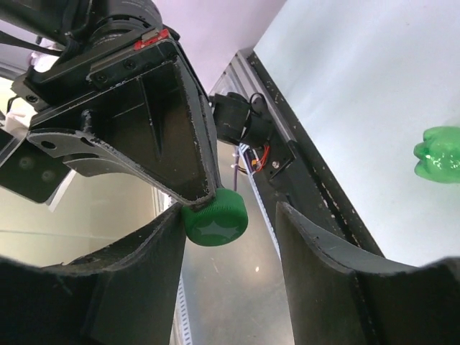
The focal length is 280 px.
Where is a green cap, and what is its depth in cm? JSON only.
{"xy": [218, 224], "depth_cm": 12.4}
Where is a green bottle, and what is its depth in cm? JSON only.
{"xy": [438, 154], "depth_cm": 29.1}
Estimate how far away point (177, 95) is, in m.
0.154
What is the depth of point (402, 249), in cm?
34.5
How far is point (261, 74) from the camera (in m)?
0.667
